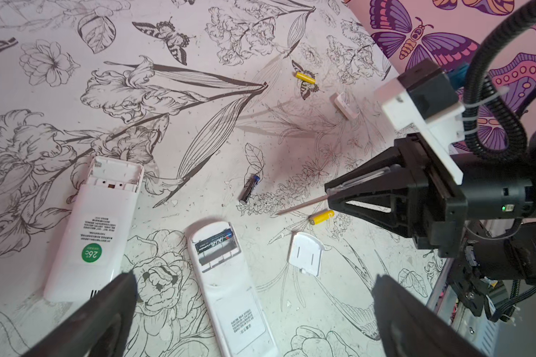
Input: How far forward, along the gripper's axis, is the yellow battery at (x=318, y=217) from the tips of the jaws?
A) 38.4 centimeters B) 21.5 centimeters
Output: B
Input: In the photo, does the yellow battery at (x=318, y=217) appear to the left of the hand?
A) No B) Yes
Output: A
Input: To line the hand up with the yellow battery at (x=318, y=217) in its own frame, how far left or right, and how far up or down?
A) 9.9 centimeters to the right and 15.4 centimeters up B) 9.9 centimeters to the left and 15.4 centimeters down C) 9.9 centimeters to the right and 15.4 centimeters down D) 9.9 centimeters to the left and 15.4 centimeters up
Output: C
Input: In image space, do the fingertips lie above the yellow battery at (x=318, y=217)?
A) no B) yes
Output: A
